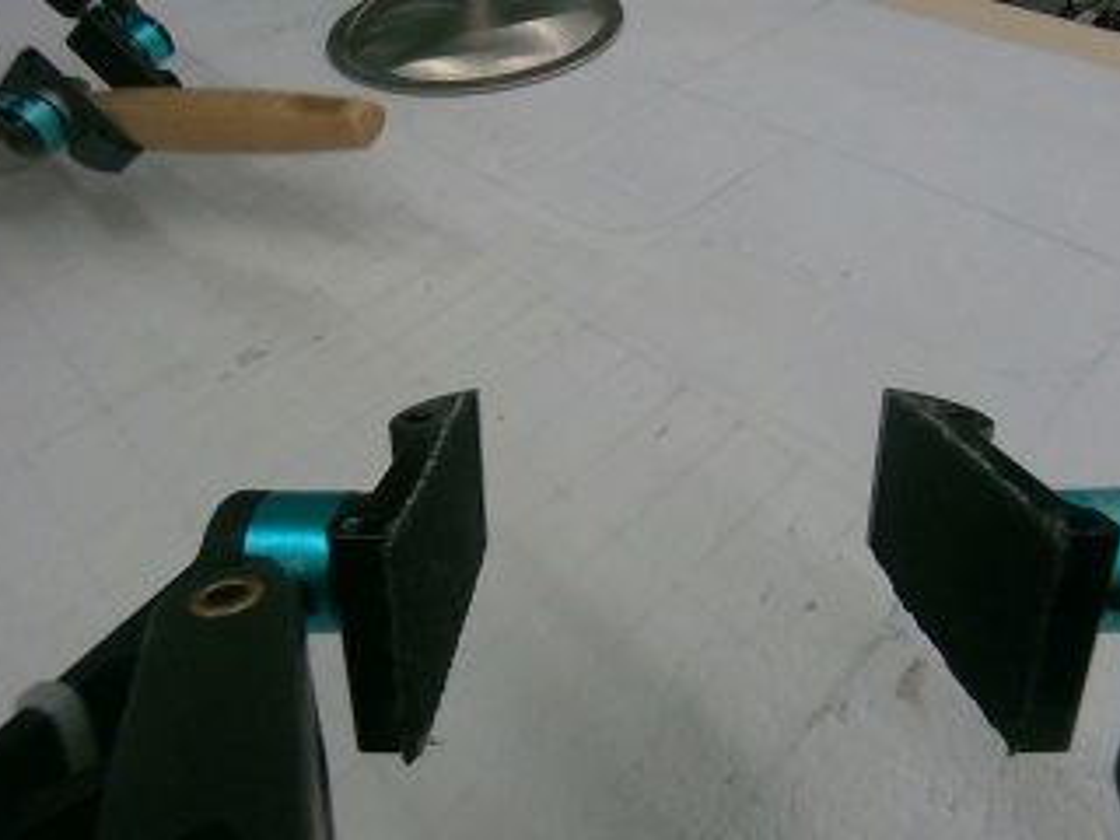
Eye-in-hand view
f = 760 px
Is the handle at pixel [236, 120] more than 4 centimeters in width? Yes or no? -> No.
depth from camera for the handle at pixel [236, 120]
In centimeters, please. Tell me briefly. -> It's 23.5 centimeters away.
